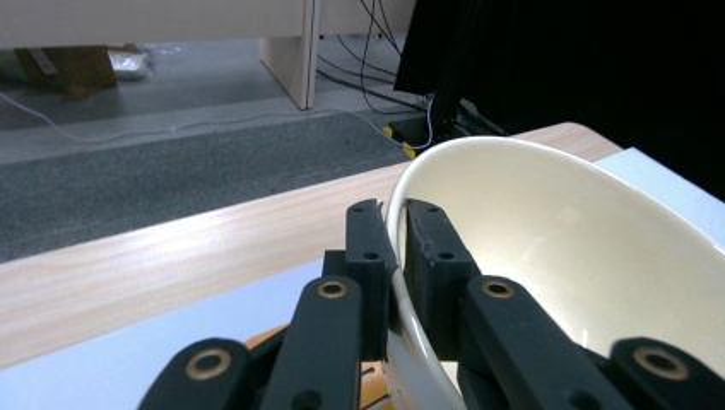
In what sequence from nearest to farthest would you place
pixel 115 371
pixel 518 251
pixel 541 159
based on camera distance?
pixel 541 159
pixel 518 251
pixel 115 371

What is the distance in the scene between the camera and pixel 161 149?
1.31 m

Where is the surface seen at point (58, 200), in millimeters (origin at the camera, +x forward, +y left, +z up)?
(1080, 887, 12)

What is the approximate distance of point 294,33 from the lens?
4.610ft

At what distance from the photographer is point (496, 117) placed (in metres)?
1.37

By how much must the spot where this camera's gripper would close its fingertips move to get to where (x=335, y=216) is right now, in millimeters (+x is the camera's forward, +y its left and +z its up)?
(193, 31, -3)

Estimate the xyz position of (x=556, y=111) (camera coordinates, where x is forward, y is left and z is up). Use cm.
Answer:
(117.1, -62.6, 29.6)

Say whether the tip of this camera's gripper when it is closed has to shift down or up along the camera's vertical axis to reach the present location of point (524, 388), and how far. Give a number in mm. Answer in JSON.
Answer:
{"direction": "down", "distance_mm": 17}

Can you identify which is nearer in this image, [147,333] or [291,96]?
[147,333]

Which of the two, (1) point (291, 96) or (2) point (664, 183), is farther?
(1) point (291, 96)

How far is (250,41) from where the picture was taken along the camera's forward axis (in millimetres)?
2110

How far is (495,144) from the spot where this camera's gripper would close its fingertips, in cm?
4.6

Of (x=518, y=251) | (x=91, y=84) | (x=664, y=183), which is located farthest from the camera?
(x=91, y=84)

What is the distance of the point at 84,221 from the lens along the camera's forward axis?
40.95 inches

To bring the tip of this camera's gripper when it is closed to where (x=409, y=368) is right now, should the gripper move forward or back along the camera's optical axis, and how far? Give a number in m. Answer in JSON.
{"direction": "back", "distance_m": 0.039}

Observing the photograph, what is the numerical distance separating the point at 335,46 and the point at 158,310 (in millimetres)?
2230

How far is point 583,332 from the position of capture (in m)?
0.14

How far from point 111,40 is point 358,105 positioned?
3.202 ft

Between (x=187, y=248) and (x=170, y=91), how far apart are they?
160.8 centimetres

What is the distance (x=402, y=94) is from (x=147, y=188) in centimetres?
120.1

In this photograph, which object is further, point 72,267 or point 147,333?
point 72,267

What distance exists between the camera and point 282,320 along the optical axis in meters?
0.21

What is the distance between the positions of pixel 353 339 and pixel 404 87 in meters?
1.56

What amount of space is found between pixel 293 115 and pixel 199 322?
149.0cm

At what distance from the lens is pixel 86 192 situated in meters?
1.12

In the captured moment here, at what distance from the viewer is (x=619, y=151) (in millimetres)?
455

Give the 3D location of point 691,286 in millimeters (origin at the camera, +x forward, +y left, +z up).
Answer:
(104, -94, -23)
